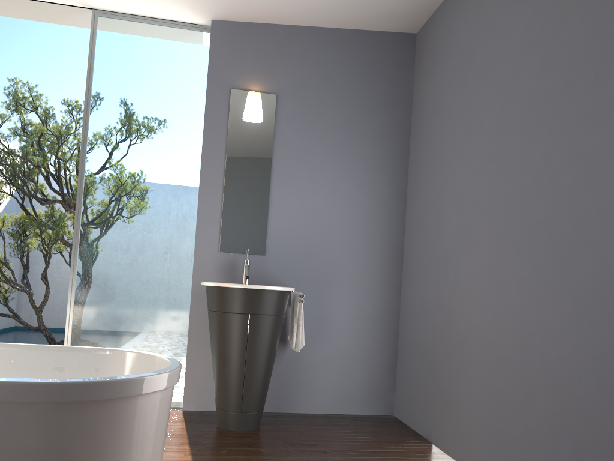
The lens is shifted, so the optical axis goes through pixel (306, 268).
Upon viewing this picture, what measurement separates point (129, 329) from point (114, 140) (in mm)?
1457

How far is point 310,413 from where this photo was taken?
4.16 metres

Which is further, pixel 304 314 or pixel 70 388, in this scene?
pixel 304 314

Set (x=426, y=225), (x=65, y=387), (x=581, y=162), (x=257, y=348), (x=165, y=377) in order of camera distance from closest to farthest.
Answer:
(x=65, y=387), (x=165, y=377), (x=581, y=162), (x=257, y=348), (x=426, y=225)

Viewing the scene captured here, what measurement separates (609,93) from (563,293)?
85 cm

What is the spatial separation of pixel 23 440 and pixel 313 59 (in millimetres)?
3558

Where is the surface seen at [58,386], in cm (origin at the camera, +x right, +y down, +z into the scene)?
(-75, 36, 160)

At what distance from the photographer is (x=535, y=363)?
2496 mm

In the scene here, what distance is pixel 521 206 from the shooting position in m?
2.70

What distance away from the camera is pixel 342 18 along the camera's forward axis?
4141 millimetres

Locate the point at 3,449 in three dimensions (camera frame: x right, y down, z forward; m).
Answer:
(-0.91, 0.54, 1.58)

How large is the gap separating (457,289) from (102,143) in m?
2.83

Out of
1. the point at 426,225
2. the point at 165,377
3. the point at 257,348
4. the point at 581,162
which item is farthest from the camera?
the point at 426,225

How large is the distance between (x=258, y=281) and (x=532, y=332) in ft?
7.08

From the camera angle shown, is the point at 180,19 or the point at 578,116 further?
the point at 180,19

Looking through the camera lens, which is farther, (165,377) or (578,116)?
(578,116)

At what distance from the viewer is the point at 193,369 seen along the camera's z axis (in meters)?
4.02

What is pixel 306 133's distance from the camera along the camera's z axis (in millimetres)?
4220

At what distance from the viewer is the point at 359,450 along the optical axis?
3268 mm

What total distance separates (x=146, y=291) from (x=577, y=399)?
303cm

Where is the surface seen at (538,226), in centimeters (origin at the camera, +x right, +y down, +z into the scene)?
(111, -20, 256)

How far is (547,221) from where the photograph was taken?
248 cm

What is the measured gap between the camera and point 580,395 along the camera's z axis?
2.18 metres
